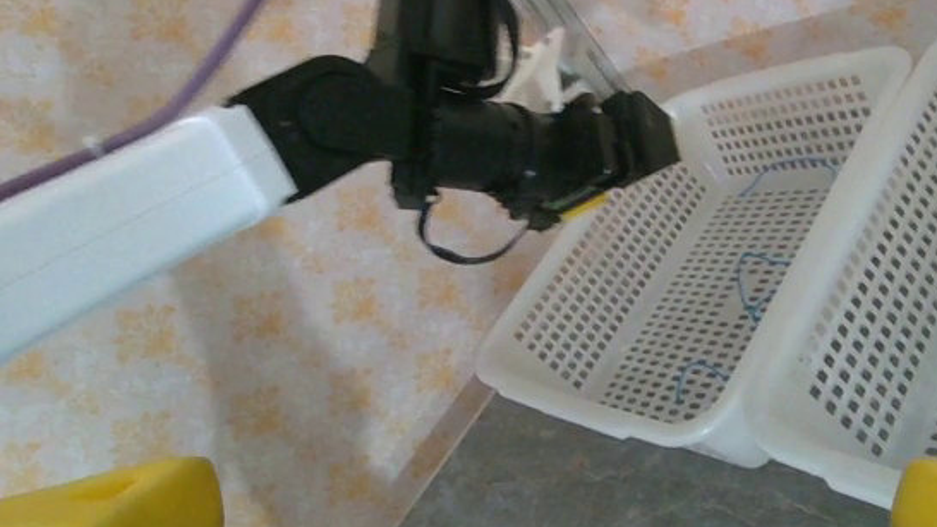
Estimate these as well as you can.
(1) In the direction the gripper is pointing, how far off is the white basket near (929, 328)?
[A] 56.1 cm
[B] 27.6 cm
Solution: B
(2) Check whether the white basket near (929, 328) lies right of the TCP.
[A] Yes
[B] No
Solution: A
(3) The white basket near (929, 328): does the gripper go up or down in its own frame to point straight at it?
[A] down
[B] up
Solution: A
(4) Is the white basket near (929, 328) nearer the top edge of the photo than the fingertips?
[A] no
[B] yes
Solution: B
